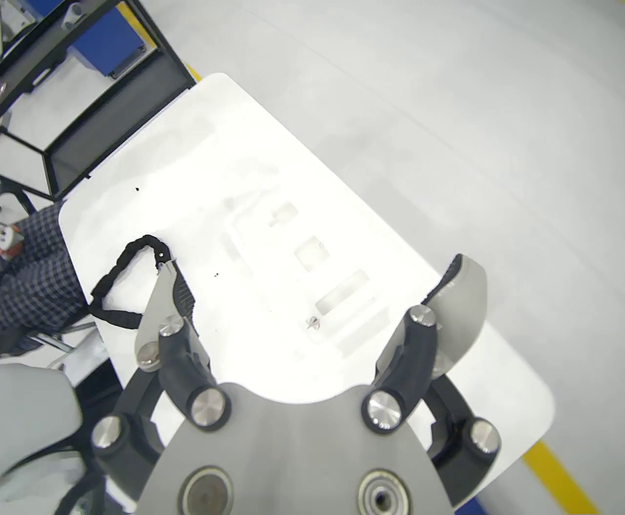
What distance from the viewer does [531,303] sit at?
0.831 m

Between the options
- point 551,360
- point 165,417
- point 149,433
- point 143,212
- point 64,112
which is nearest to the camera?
point 149,433

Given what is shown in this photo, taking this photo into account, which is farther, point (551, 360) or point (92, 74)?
point (92, 74)

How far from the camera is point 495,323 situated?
0.842 m

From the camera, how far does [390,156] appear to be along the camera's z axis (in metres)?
1.100

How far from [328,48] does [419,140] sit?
2.649 feet

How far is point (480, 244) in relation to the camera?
0.924 metres

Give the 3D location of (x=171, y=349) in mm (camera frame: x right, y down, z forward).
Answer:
(-46, 35, 78)

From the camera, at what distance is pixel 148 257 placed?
499 millimetres

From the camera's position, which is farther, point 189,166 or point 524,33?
point 524,33

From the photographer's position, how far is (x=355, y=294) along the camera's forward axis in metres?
0.374

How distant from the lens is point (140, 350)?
0.084 m

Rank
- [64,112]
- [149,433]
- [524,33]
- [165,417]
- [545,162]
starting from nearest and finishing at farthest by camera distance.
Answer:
[149,433]
[165,417]
[545,162]
[524,33]
[64,112]

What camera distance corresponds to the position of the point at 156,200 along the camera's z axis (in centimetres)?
53.1

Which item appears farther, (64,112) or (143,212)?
(64,112)

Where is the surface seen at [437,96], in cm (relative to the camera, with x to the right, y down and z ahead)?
(65.8, -76.3, 112.4)

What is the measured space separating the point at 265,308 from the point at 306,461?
15.40 inches

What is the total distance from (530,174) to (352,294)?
1.143 meters

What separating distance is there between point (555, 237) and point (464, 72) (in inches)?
36.38

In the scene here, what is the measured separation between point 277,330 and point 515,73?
1.651 meters

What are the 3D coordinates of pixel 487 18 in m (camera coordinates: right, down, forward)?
(1.028, -1.303, 1.167)

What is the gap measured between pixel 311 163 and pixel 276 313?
0.943 ft

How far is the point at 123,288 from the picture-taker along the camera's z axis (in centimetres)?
49.3
